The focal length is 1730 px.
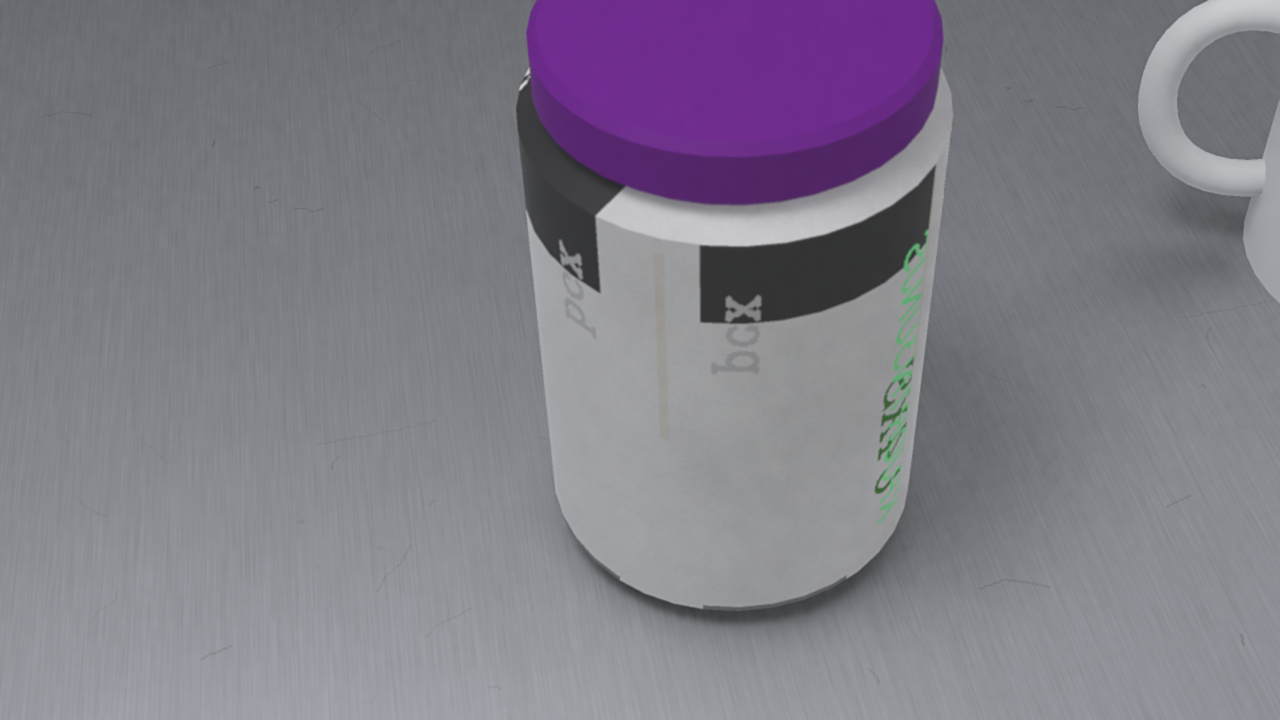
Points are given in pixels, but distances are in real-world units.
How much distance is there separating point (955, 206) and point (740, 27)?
18.7 cm

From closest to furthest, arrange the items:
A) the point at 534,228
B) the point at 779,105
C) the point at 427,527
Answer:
the point at 779,105 → the point at 534,228 → the point at 427,527

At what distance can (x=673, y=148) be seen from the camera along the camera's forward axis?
308 mm

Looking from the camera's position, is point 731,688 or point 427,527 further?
point 427,527

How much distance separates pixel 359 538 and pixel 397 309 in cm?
8.0

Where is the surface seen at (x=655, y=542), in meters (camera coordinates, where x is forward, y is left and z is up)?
(0.385, -0.003, -0.041)

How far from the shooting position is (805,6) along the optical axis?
13.16 inches

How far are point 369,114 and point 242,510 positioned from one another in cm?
16.0

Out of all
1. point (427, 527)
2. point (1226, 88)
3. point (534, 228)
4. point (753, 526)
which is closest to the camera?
point (534, 228)

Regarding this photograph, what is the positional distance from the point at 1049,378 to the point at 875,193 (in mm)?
150

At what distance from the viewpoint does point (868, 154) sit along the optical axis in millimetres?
315

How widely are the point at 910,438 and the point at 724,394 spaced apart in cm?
6.8

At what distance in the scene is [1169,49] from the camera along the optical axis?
1.459ft

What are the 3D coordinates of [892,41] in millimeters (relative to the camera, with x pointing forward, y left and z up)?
(325, -47, 60)

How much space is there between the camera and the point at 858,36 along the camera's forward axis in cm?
32.7

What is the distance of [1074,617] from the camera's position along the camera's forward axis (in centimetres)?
40.0

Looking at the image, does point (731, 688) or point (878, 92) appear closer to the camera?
point (878, 92)

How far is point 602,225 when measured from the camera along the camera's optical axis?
1.064 feet

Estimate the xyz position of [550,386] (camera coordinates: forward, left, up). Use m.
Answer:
(0.384, 0.020, -0.006)

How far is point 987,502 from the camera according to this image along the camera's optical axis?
16.70 inches

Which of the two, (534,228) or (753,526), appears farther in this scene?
(753,526)

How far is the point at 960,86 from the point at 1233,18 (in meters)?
0.12

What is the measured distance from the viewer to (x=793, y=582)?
39.2 cm
